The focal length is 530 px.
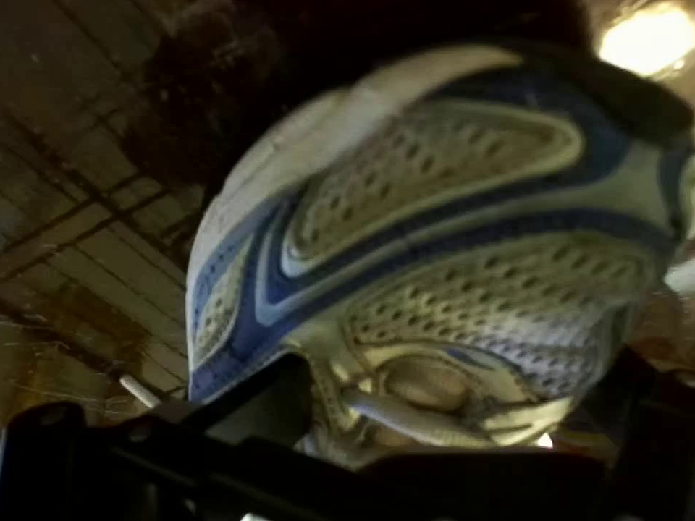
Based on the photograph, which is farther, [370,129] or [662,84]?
[662,84]

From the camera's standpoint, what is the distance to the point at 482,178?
4.11 inches

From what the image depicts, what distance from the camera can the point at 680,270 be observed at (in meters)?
0.182

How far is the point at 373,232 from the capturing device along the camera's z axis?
112mm

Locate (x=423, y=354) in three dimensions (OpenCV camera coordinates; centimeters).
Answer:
(1.7, 2.1, 12.1)

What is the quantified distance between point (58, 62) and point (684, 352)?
240 millimetres

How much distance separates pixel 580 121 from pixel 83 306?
16.4cm

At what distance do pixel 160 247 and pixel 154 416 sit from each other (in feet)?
0.240

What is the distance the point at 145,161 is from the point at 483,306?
3.71 inches

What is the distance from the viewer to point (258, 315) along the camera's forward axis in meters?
0.126

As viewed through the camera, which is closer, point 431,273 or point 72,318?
point 431,273

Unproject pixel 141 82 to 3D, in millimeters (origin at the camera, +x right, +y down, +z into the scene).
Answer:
(-49, -42, 123)

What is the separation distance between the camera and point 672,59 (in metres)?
0.126

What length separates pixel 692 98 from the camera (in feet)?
0.436

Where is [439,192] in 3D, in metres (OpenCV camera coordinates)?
(0.018, -0.014, 0.107)

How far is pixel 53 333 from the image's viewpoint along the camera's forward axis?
0.630ft

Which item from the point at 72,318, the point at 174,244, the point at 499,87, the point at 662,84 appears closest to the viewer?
the point at 499,87

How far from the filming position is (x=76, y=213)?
15.1cm

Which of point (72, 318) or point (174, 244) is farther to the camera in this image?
point (72, 318)

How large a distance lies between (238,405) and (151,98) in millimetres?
76

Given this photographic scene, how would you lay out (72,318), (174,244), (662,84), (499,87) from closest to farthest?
(499,87), (662,84), (174,244), (72,318)

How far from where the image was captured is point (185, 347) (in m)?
0.203
